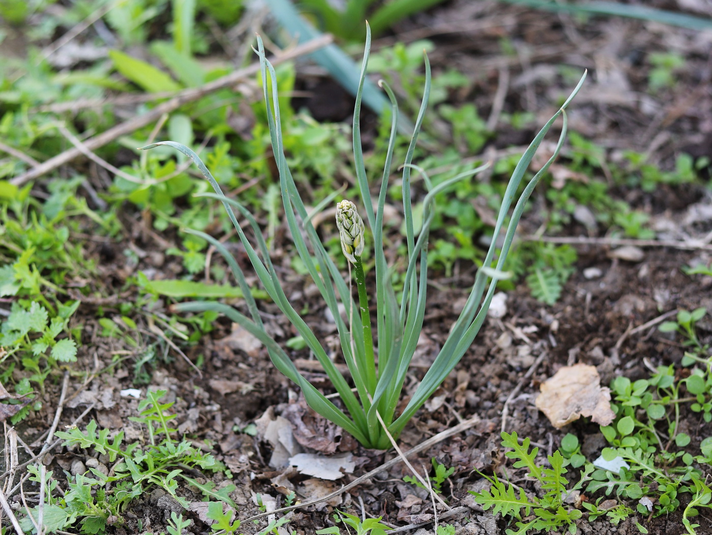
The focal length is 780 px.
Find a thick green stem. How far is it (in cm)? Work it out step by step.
Location: (365, 326)
Edge pixels: (358, 256), (372, 394)
Size in pixels = √((372 − 358)² + (394 − 256)²) = 139 px
Actual size ≈ 8.1 cm
Distance = focal length × actual size / size in pixels = 780 × 8.1 / 139 = 45.5 cm
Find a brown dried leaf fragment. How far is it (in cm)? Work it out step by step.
Location: (575, 396)
Edge pixels: (539, 394), (610, 398)
Size in pixels = √((610 − 539)² + (398 − 394)²) = 71 px
Actual size ≈ 4.7 cm
Distance = focal length × actual size / size in pixels = 780 × 4.7 / 71 = 51.6 cm
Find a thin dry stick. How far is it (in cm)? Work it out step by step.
Location: (167, 108)
Edge pixels: (10, 179), (329, 37)
Size in pixels = √((329 − 10)² + (179 − 37)²) = 349 px
Actual size ≈ 29.9 cm
Distance = focal length × actual size / size in pixels = 780 × 29.9 / 349 = 66.8 cm
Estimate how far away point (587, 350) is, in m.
0.552
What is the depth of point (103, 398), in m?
0.502
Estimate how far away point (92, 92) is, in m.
0.722
